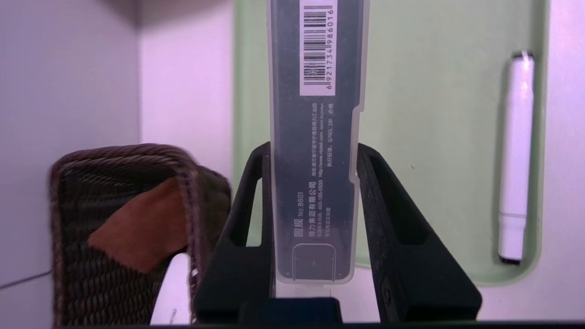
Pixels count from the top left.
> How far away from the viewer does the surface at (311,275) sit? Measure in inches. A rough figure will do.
around 5 in
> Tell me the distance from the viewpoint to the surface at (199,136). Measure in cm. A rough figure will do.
around 35 cm
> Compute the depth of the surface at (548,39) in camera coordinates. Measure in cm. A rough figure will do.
around 21 cm
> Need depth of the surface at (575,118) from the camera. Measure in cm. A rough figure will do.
around 20 cm
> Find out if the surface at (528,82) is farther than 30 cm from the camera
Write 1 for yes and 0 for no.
0
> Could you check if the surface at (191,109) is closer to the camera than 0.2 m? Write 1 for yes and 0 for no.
0
